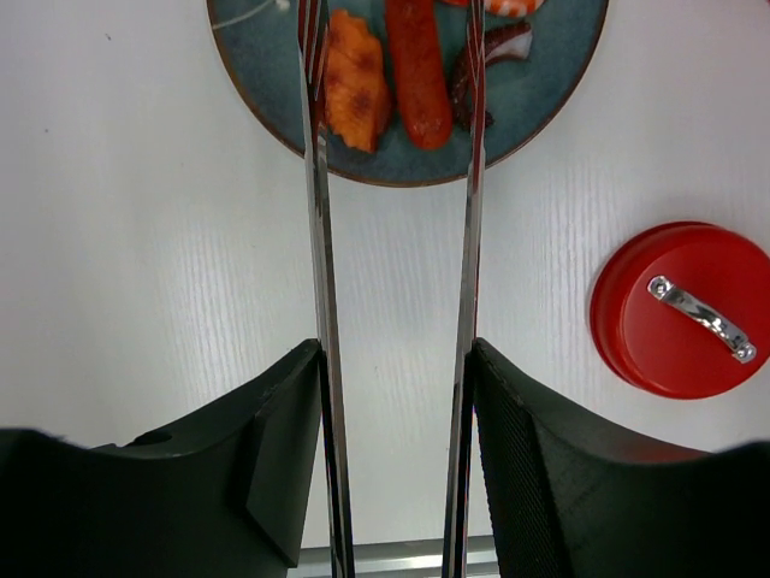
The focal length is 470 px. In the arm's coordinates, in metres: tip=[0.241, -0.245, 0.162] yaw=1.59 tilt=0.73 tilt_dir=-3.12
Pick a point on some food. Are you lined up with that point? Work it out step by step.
Food: at (410, 21)
Where the gripper would land if lowered vertically: (398, 287)
Error right in the image ~ 0.008 m
Error up in the image ~ 0.143 m
Image right, in the arm's axes = (cos(yaw), sin(yaw)) = (cos(1.59), sin(1.59)) = (-0.019, 1.000)
Image up, in the arm's axes = (-sin(yaw), cos(yaw)) = (-1.000, -0.019)
Move = error right * image right + error up * image up = 0.008 * (-0.019, 1.000) + 0.143 * (-1.000, -0.019) = (-0.143, 0.005) m
Goal = tip + move = (0.241, -0.245) + (-0.143, 0.005) = (0.098, -0.240) m
Length of the move = sqrt((-0.143)**2 + 0.005**2) = 0.143 m
Lined up (within 0.02 m)? 0.143 >= 0.02, so no
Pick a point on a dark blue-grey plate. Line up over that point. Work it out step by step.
Dark blue-grey plate: at (527, 90)
Where the gripper would land if lowered vertically: (398, 287)
Error right in the image ~ 0.072 m
Error up in the image ~ 0.112 m
Image right, in the arm's axes = (cos(yaw), sin(yaw)) = (cos(1.59), sin(1.59)) = (-0.019, 1.000)
Image up, in the arm's axes = (-sin(yaw), cos(yaw)) = (-1.000, -0.019)
Move = error right * image right + error up * image up = 0.072 * (-0.019, 1.000) + 0.112 * (-1.000, -0.019) = (-0.113, 0.070) m
Goal = tip + move = (0.241, -0.245) + (-0.113, 0.070) = (0.128, -0.175) m
Length of the move = sqrt((-0.113)**2 + 0.070**2) = 0.133 m
Lined up already (within 0.02 m)? 0.133 >= 0.02, so no
